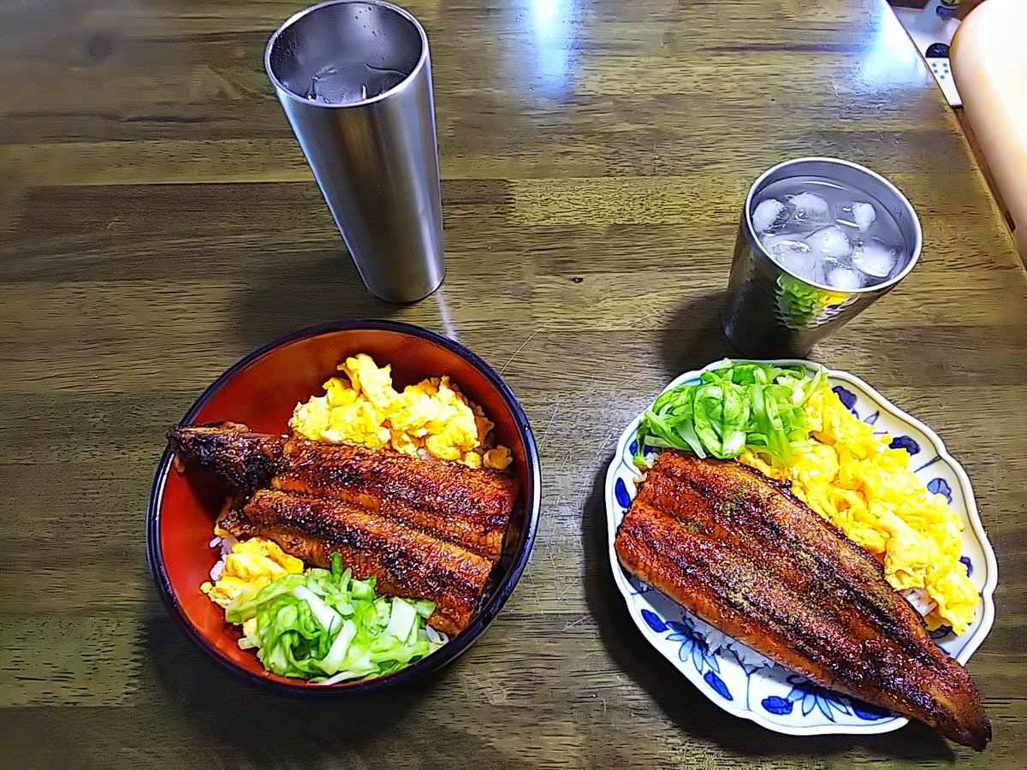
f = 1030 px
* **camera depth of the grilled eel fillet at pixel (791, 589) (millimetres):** 508
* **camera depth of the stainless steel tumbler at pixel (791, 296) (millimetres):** 531
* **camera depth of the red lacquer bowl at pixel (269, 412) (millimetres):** 561
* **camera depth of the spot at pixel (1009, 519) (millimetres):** 554
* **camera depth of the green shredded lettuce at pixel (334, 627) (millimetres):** 478
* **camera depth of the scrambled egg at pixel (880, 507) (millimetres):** 526
